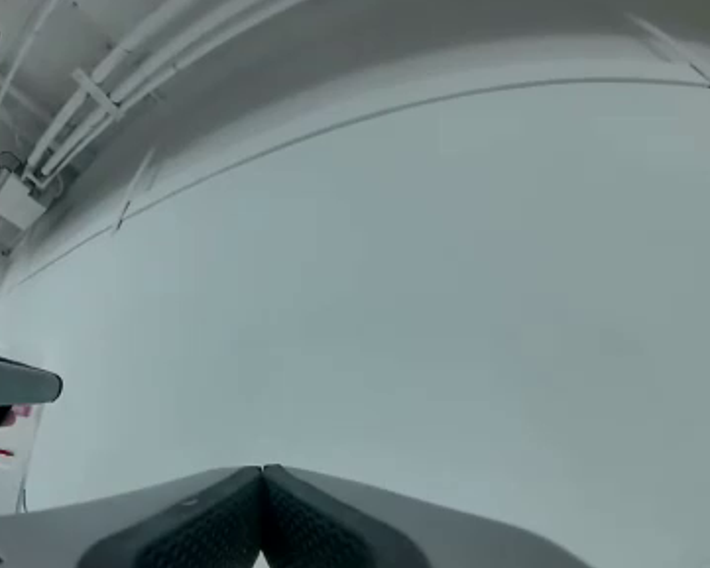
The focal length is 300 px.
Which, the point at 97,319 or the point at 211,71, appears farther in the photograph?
the point at 211,71

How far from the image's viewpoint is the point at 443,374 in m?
0.489

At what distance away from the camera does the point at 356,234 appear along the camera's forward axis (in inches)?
27.66

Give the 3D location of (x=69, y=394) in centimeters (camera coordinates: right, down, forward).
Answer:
(-103.1, 39.6, 71.6)

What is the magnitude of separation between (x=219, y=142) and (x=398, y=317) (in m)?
1.335

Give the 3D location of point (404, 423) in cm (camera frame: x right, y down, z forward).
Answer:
(8.8, 22.3, 46.2)

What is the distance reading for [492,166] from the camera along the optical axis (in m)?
0.698

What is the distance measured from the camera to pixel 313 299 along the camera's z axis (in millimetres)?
640

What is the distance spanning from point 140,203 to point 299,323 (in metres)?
1.322

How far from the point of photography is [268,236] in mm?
798

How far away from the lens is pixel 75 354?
826 millimetres

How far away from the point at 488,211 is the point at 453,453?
1.554ft

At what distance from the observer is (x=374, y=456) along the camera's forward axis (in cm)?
44.1

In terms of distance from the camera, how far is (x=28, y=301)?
1.430 m

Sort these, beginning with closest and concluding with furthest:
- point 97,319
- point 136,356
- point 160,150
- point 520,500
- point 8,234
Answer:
point 520,500, point 136,356, point 97,319, point 160,150, point 8,234

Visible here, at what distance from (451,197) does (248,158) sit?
0.797m

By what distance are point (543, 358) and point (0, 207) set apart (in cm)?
451.8

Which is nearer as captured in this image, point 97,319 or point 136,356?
point 136,356

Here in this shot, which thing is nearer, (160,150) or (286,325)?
(286,325)

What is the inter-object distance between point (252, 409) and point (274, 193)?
658 mm

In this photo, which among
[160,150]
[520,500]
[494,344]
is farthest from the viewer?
[160,150]

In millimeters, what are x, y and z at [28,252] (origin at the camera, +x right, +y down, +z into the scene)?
(-3936, -548, 2274)

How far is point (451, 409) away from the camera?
45.6cm
